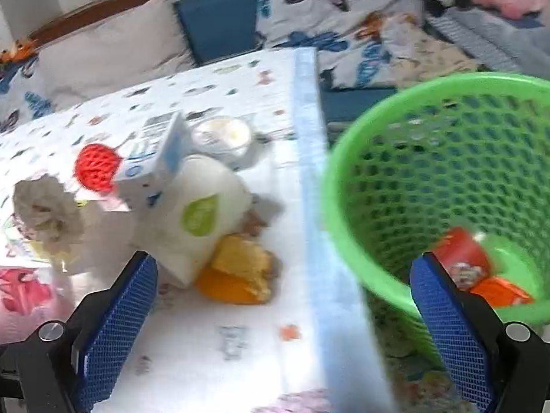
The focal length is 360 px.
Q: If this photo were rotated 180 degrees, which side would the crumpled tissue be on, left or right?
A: Right.
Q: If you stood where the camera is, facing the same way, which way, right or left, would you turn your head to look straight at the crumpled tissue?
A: Left.
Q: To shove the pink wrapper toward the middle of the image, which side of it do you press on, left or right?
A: Left.
